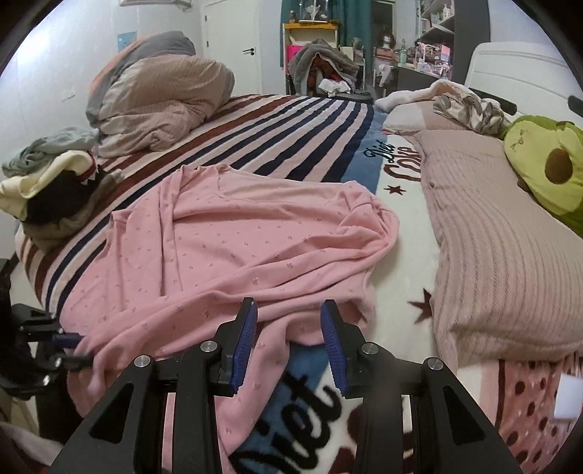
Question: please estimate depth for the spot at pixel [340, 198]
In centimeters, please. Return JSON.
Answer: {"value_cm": 32.3}

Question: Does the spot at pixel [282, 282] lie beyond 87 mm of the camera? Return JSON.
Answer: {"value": true}

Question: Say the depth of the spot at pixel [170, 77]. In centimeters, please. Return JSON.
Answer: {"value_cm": 50.6}

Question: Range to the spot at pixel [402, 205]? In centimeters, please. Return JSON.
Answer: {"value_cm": 32.6}

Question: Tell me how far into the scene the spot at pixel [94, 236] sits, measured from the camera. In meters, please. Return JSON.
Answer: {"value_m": 0.285}

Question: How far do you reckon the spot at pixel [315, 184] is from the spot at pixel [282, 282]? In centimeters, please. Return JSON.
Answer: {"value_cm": 21.8}

